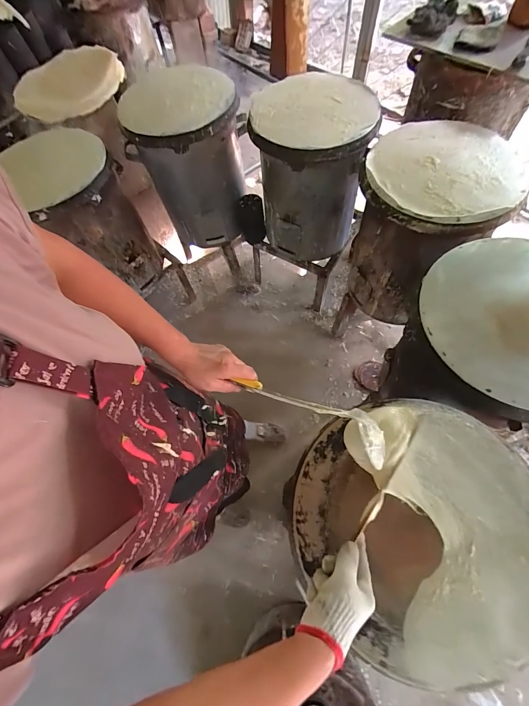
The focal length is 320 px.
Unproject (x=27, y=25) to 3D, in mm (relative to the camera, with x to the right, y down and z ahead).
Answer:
(-1027, -1419, 1388)

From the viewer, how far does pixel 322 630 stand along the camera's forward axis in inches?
14.54

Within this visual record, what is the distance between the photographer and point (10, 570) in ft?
0.588

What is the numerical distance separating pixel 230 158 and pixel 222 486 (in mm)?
1098

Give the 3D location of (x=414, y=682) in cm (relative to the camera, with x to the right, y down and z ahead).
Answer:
(20.4, 44.8, 43.6)

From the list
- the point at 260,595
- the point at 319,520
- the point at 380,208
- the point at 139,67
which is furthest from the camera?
the point at 139,67

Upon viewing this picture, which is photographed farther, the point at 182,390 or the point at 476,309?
the point at 476,309

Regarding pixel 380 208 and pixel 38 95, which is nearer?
pixel 380 208

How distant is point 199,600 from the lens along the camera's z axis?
45.57 inches

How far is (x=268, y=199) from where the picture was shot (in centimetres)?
120.4

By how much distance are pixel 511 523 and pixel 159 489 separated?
0.536 meters

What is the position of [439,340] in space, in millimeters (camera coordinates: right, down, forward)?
(348, -25, 637)

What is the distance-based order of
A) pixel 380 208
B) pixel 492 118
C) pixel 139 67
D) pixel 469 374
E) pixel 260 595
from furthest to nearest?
pixel 139 67, pixel 260 595, pixel 492 118, pixel 380 208, pixel 469 374

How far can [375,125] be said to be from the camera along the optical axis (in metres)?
0.975

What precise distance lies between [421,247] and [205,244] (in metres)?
0.946

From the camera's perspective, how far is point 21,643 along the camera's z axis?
19.5cm

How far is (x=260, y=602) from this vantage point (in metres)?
1.138

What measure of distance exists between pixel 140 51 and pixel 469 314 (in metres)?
2.385

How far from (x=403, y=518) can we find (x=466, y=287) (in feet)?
1.558

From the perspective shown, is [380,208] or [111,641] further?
[111,641]

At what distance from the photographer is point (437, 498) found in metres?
0.509

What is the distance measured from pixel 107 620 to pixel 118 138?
5.733ft

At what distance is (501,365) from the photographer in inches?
23.73
